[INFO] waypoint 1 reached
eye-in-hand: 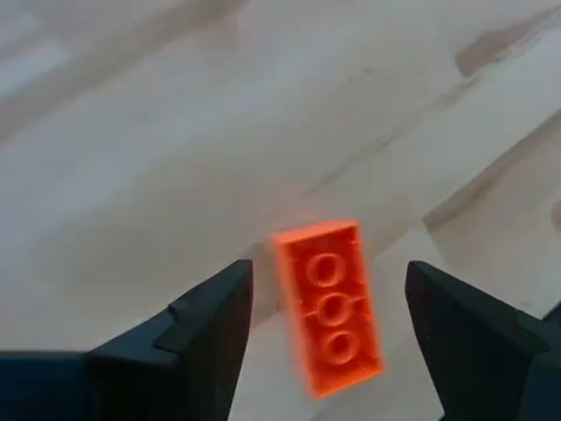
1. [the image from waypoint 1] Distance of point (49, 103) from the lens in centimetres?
13.6 cm
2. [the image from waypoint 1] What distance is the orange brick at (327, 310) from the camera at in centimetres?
14.5 cm
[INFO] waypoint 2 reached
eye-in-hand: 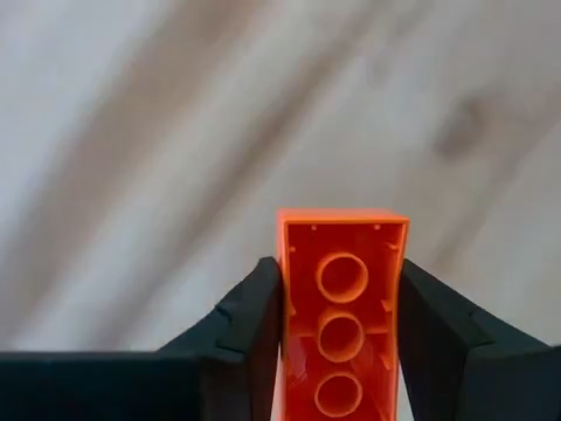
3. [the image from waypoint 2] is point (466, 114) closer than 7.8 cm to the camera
no
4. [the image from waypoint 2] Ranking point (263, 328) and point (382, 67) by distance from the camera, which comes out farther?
point (382, 67)
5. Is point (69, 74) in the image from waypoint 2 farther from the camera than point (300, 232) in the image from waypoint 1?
yes
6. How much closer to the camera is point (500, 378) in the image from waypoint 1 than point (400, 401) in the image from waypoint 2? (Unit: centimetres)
11.2 cm
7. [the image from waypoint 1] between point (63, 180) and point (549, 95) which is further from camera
point (549, 95)
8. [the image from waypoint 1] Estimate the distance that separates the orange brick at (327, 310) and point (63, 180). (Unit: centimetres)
10.7 cm
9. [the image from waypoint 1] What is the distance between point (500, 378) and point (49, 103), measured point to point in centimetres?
15.4 cm
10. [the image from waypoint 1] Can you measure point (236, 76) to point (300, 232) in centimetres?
6.6 cm
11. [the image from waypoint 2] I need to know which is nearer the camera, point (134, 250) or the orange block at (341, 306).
the orange block at (341, 306)
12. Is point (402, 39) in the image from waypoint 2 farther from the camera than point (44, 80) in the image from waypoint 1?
yes
